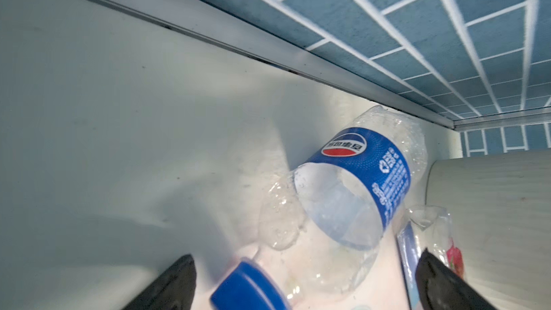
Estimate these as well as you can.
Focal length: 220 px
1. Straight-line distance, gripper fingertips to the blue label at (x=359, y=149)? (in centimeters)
6.1
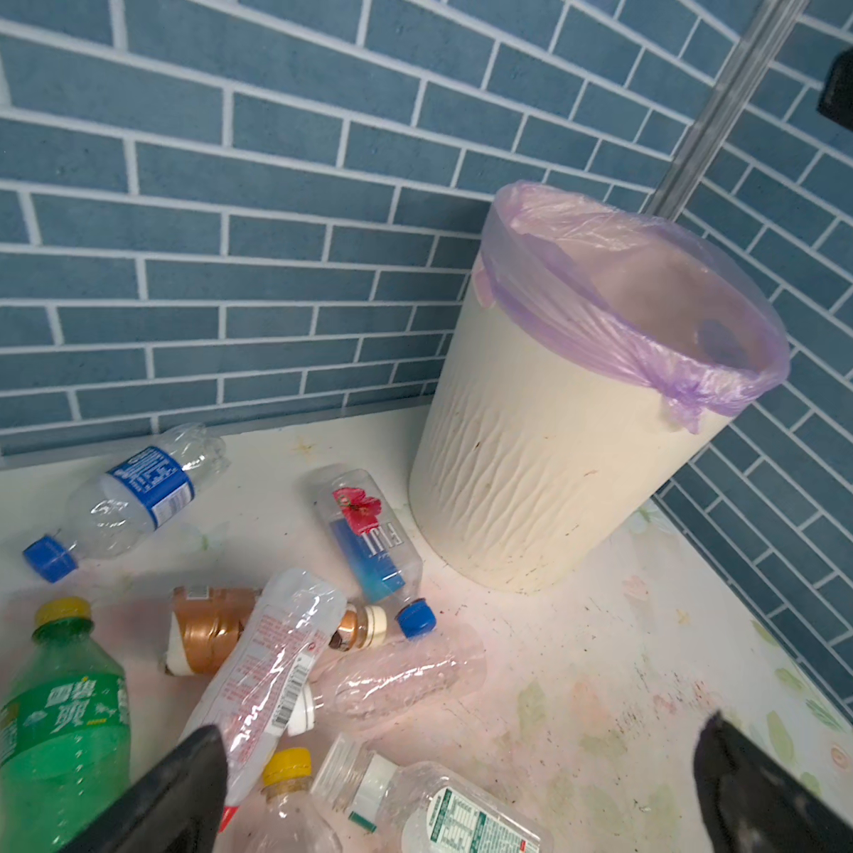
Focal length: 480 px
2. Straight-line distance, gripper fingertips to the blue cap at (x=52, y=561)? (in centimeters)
39.0
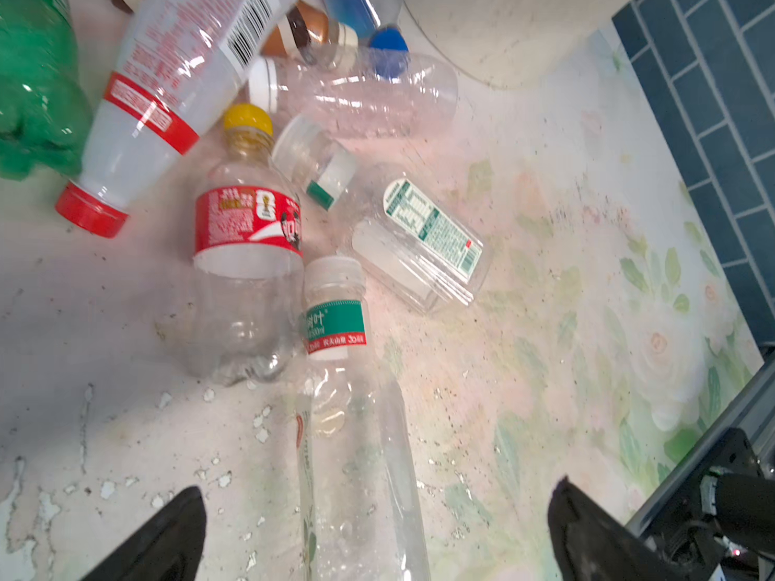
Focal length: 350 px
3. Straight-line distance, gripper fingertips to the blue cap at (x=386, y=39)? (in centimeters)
31.1
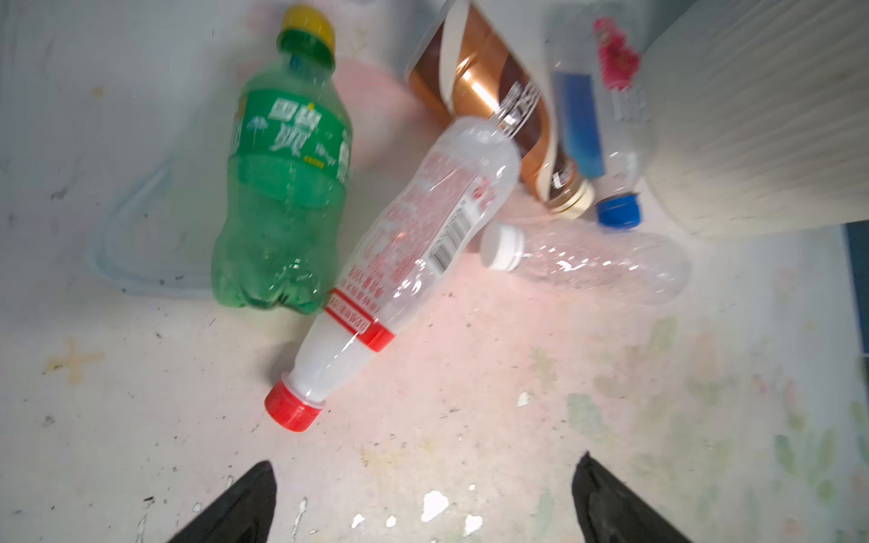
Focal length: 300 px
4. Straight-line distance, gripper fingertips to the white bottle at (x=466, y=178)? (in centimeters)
14.3
